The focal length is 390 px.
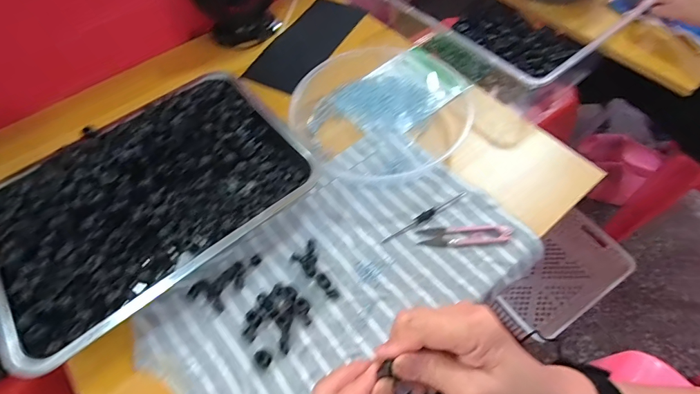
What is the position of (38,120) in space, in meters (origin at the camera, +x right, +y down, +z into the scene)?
(-0.433, -0.106, 0.547)

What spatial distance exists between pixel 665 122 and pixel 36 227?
1.113 meters

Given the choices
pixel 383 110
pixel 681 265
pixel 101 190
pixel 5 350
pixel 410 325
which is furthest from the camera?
pixel 681 265

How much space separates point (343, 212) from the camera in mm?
463

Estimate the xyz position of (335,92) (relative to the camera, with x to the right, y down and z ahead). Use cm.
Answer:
(-2.0, -14.8, 55.4)

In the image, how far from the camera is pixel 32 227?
414 millimetres

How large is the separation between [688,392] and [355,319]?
266 mm

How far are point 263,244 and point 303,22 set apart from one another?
0.451 meters

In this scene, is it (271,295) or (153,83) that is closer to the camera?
(271,295)

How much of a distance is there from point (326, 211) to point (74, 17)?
0.555m

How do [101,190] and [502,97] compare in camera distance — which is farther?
[502,97]

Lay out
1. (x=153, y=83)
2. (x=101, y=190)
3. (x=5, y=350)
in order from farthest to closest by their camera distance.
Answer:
(x=153, y=83)
(x=101, y=190)
(x=5, y=350)

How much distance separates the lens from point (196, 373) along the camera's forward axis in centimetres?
37.8

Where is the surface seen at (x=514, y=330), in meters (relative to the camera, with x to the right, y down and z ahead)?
(0.353, 0.284, 0.843)

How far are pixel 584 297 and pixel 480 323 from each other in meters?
0.814

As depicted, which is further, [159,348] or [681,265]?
[681,265]

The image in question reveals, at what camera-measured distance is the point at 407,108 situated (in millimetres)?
537

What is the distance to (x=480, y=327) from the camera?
0.263m

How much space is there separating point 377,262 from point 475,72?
1.323ft

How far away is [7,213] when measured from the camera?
432 millimetres

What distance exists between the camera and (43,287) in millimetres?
396

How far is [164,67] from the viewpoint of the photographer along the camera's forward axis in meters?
0.624

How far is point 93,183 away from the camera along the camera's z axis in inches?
16.83
